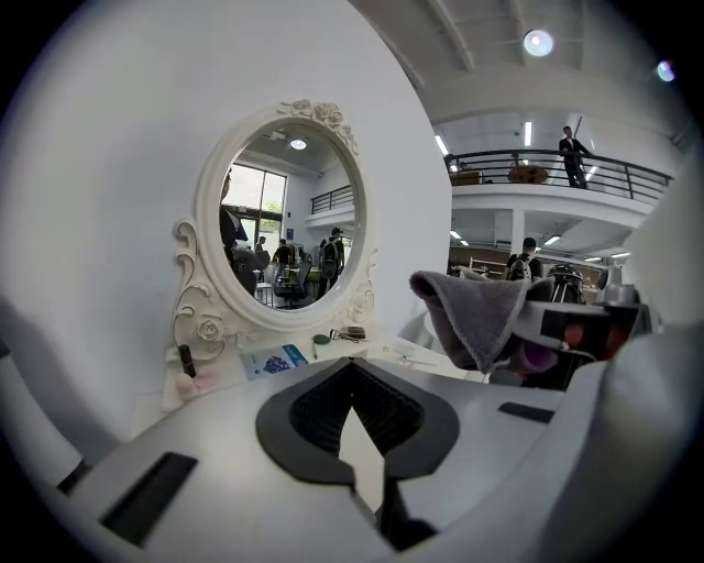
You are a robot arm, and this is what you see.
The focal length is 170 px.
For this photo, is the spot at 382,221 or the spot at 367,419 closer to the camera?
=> The spot at 367,419
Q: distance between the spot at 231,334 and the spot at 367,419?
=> About 38.7 centimetres
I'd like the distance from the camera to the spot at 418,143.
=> About 85.7 centimetres
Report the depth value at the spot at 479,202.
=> About 249.9 centimetres
